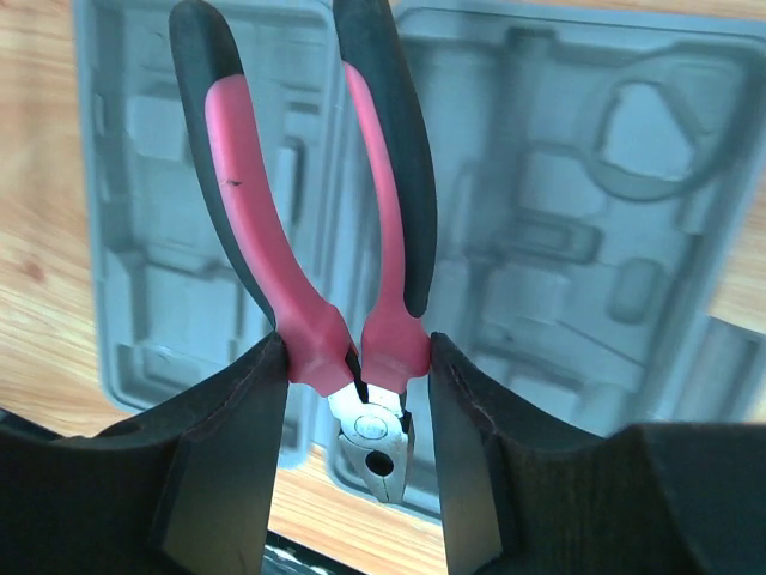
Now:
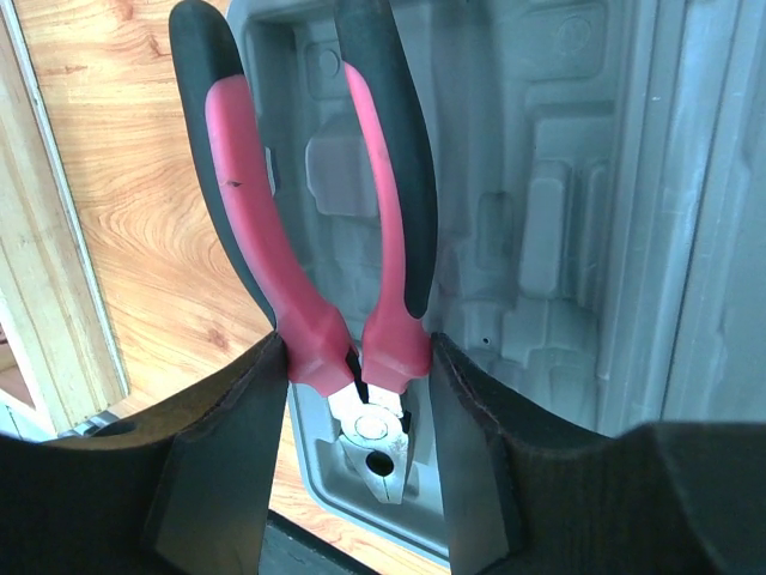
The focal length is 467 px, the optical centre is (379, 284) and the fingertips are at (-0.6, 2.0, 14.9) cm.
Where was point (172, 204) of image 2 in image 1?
[1, 140]
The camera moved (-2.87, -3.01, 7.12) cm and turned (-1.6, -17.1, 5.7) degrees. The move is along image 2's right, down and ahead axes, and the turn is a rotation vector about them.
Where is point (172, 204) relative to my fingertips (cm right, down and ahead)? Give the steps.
In image 1: (1, 140)
Lens distortion: small
Without the rotation = (1, 140) rotated by (1.6, 17.1, -5.7) degrees = (179, 177)
Disparity in y = 177 - 204 = -27 px
Pixels from centre = 177 - 284 = -107 px
Depth = (focal length * move down - pixels from centre * move ahead) / disparity = (467 * (-3.01) - (-107) * 7.12) / (-27) = (-1405.67 - (-761.84)) / (-27) = -643.83 / (-27) = 23.8 cm
Right of the camera = (x - centre x) * depth / focal length = (172 - 379) * 23.8 / 467 = -10.5 cm
Down from the camera = (y - centre y) * depth / focal length = (204 - 284) * 23.8 / 467 = -4.1 cm
Offset = (right, down, depth) - fingertips = (-10.5, -4.1, 23.8) - (-0.6, 2.0, 14.9) = (-9.9, -6.1, 8.9) cm
Between the fingers? no
